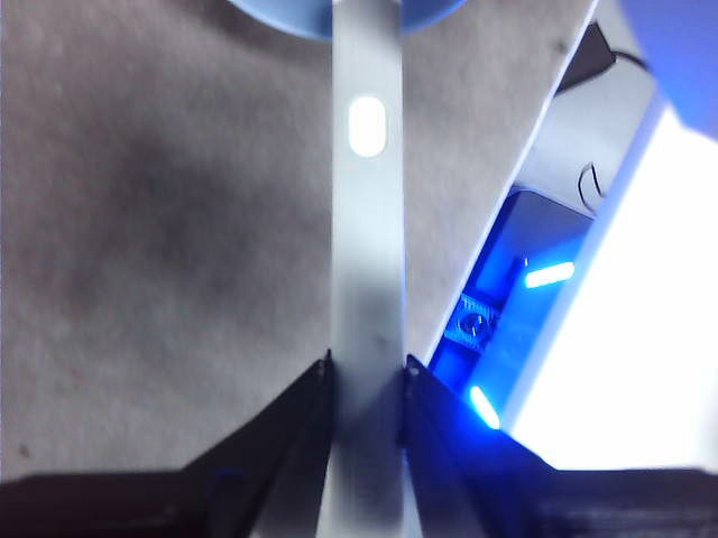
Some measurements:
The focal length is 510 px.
Input: Quick one: depth of the brush handle at (369, 223)? Report lengths in centimeters.
Output: 12.0
Input: What's the camera depth reading for pixel (55, 322)? Report lengths in centimeters.
Output: 24.0
Input: Order pixel (689, 332) and pixel (481, 281) by distance to the camera: which is closest?
Output: pixel (689, 332)
Input: What's the difference between how far pixel (615, 373) is and how far pixel (401, 277) is from the camera? Report lengths in centimeters.
Output: 13.6
